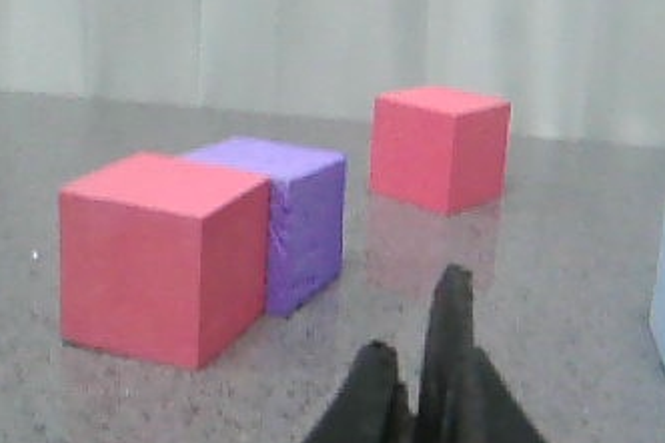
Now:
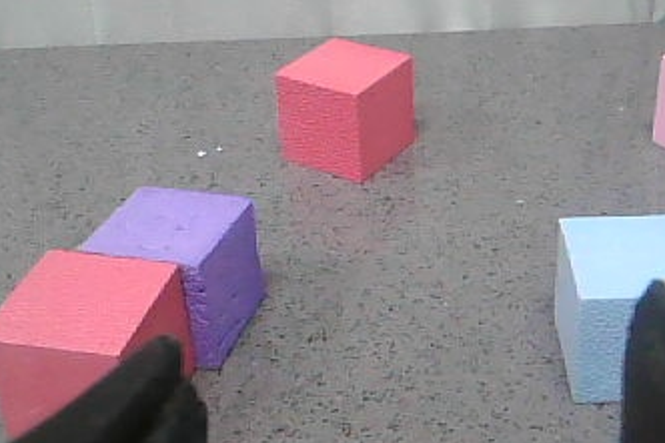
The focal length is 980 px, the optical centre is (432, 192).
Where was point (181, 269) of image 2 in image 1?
[271, 182]
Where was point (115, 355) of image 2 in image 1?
[197, 219]
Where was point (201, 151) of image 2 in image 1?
hidden
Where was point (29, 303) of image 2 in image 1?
[116, 181]
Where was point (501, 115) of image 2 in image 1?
[591, 190]
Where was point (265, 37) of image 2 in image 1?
[357, 118]
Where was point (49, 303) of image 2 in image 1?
[136, 183]
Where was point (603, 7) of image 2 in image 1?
out of view
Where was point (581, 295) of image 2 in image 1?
out of view
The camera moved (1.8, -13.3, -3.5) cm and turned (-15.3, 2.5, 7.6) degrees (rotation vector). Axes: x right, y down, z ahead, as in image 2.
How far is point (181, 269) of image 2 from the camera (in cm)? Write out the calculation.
Same point in image 1: (271, 182)
Lens distortion: small
Corrected for the turn = (271, 182) rotated by (15.3, -2.5, -7.6) degrees = (202, -61)
Parallax in y = -61 − 269 = -330 px
Pixels from centre = -61 − 192 = -253 px
Depth = (focal length × move down − pixels from centre × move ahead) ÷ parallax = (980 × (-13.3) − (-253) × (-3.5)) ÷ (-330) = (-13034 − 885.5) ÷ (-330) = -13919.5 ÷ (-330) = 42.2 cm
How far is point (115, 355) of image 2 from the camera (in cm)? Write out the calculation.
Same point in image 1: (197, 219)
Lens distortion: small
Corrected for the turn = (197, 219) rotated by (15.3, -2.5, -7.6) degrees = (133, -12)
Parallax in y = -12 − 355 = -367 px
Pixels from centre = -12 − 192 = -204 px
Depth = (focal length × move down − pixels from centre × move ahead) ÷ parallax = (980 × (-13.3) − (-204) × (-3.5)) ÷ (-367) = (-13034 − 714) ÷ (-367) = -13748 ÷ (-367) = 37.5 cm
